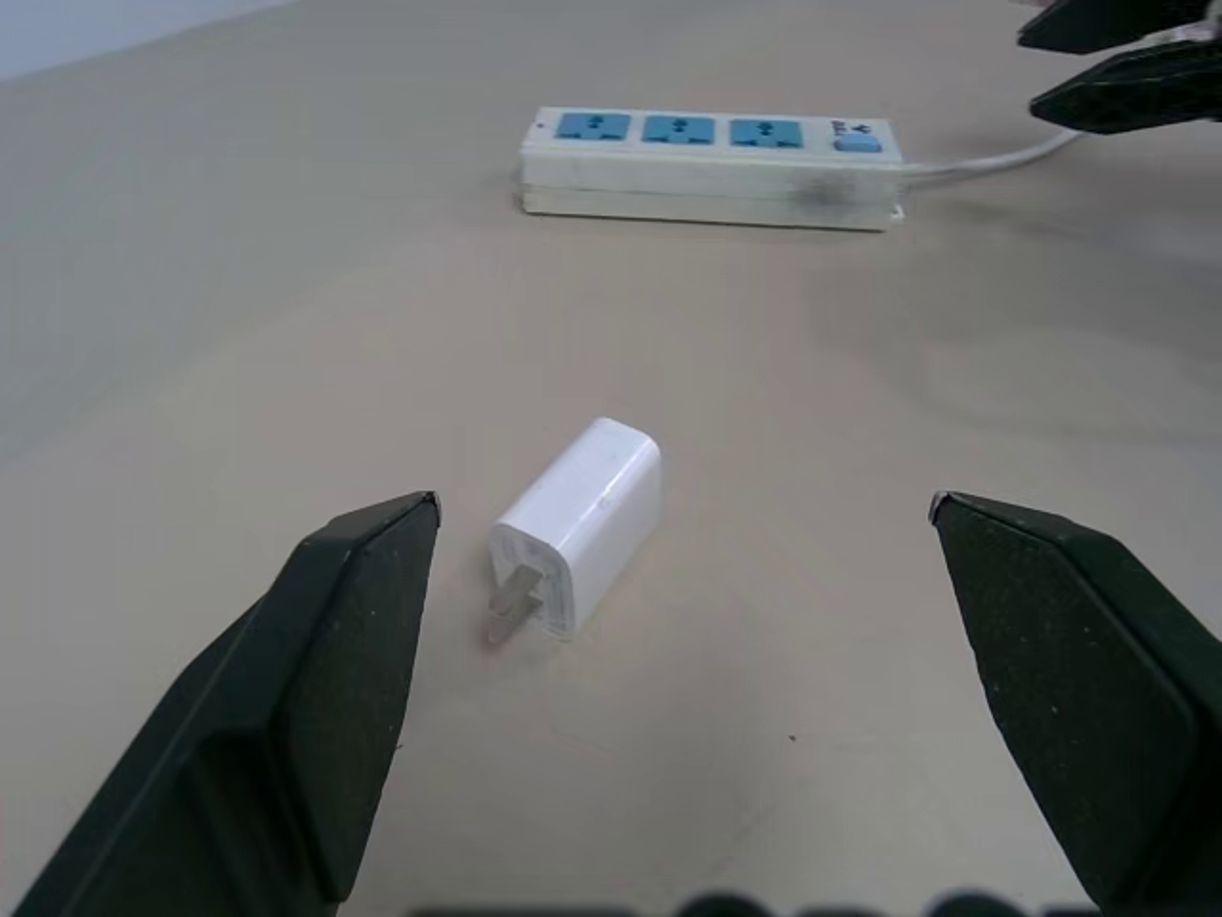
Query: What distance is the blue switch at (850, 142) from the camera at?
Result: 33.4 cm
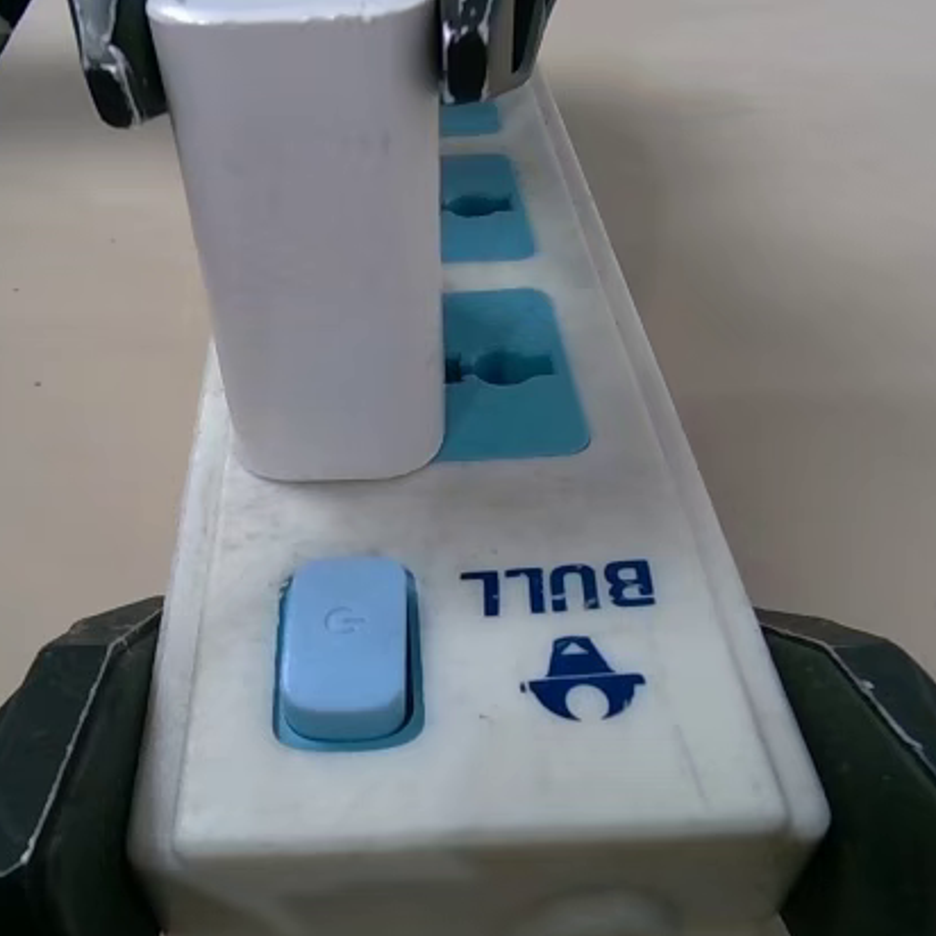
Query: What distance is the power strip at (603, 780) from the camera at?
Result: 6.9 cm
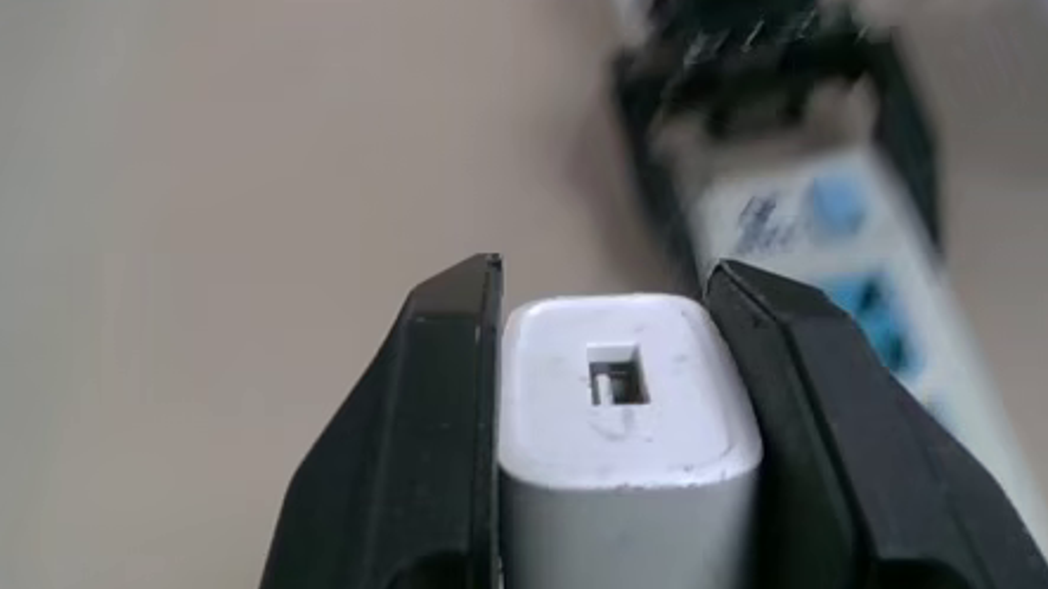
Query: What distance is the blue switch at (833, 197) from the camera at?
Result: 26.0 cm
